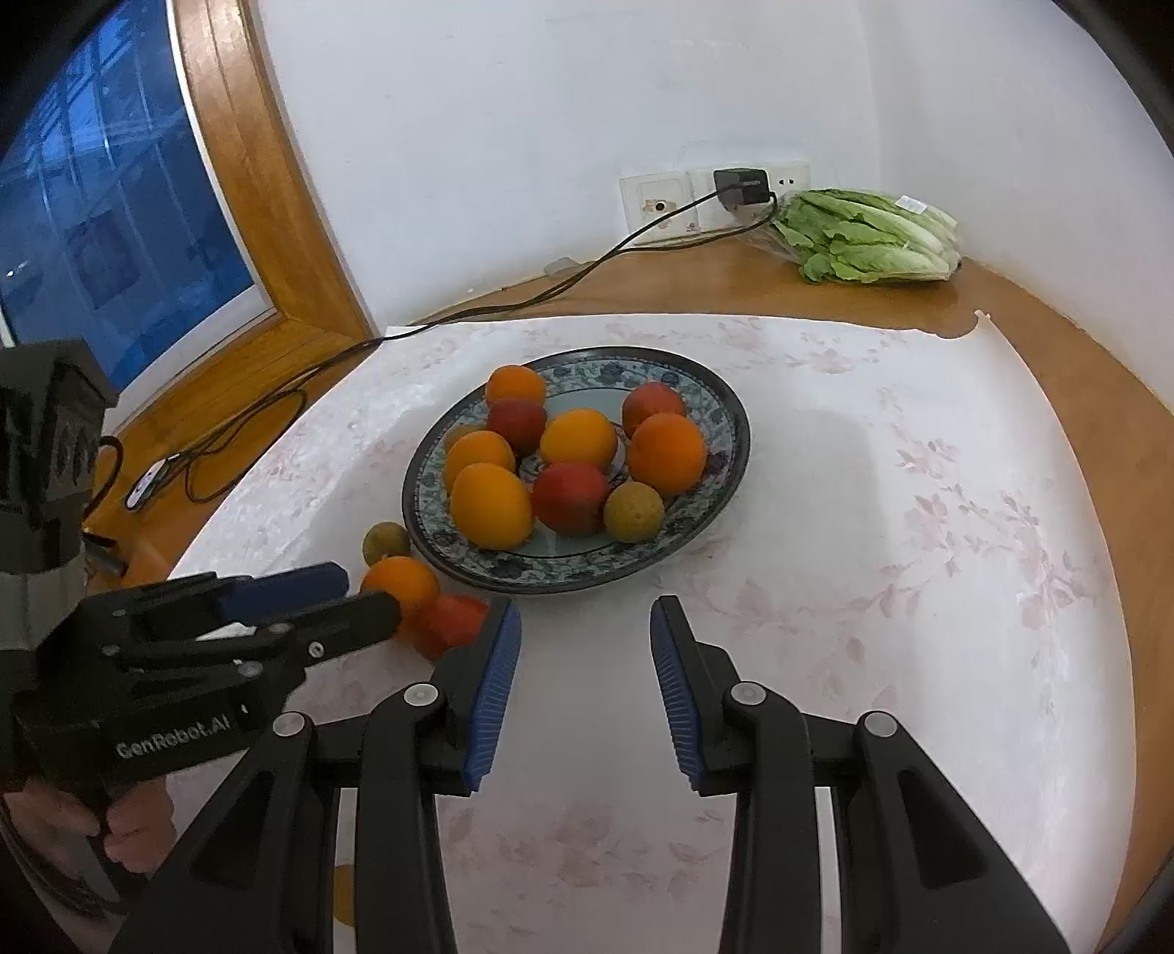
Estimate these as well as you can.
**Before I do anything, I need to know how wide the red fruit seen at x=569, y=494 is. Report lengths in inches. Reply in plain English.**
The width across the red fruit seen at x=569, y=494 works out to 1.2 inches.

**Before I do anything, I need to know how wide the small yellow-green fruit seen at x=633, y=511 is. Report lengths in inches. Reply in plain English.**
The width across the small yellow-green fruit seen at x=633, y=511 works out to 0.9 inches.

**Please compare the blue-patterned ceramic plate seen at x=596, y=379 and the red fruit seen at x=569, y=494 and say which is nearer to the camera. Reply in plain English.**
Between the blue-patterned ceramic plate seen at x=596, y=379 and the red fruit seen at x=569, y=494, the lens is nearest to the red fruit.

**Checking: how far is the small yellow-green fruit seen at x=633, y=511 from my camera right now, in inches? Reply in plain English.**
The camera sees the small yellow-green fruit seen at x=633, y=511 at a depth of 6.8 inches.

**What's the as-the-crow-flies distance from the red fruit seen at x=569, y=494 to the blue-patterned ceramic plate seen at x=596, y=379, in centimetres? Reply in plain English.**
Going straight from the red fruit seen at x=569, y=494 to the blue-patterned ceramic plate seen at x=596, y=379 covers 12.1 centimetres.

